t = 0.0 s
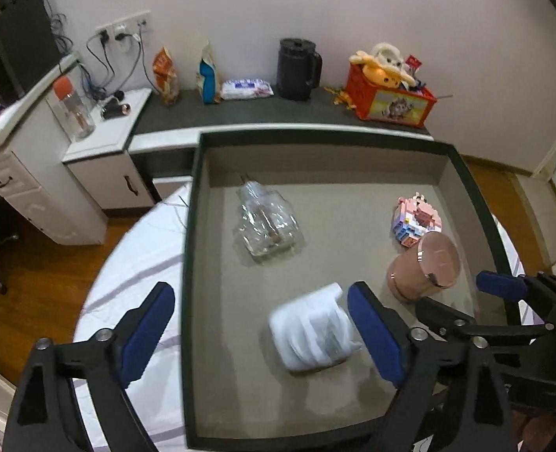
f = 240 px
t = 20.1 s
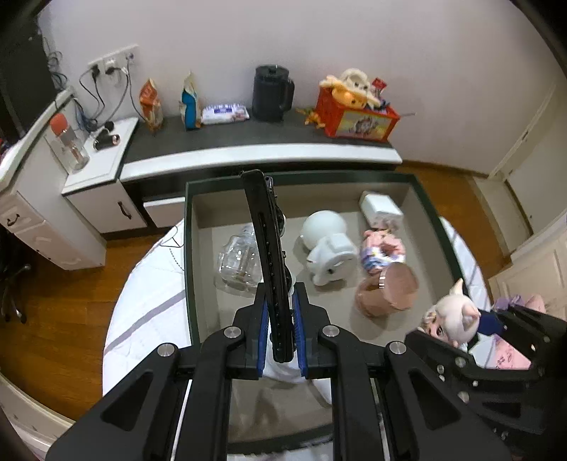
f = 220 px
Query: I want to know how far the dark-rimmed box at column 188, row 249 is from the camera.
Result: 16.6 centimeters.
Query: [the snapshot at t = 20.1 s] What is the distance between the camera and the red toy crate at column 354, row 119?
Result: 76.0 centimeters.
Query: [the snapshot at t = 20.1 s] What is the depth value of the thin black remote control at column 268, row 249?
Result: 9.8 centimeters.
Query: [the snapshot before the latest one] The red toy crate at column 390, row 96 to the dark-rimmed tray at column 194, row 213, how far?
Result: 85.2 centimeters.
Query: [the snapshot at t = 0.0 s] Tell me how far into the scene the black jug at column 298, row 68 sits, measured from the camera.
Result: 69.9 centimeters.
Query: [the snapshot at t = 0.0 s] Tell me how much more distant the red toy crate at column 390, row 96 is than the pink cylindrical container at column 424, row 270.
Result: 56.6 centimeters.
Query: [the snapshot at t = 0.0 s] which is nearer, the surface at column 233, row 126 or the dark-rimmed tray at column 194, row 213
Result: The dark-rimmed tray at column 194, row 213.
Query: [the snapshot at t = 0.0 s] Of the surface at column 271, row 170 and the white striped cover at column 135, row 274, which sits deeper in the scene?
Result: The surface at column 271, row 170.
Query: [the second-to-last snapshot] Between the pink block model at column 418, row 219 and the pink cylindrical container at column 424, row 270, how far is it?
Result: 7.2 centimeters.
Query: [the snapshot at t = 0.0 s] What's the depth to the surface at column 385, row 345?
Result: 7.5 centimeters.
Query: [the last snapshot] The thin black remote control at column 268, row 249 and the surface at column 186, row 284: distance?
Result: 8.6 centimeters.
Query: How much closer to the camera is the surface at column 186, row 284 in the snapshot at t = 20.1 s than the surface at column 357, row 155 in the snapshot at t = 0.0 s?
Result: 7.6 centimeters.
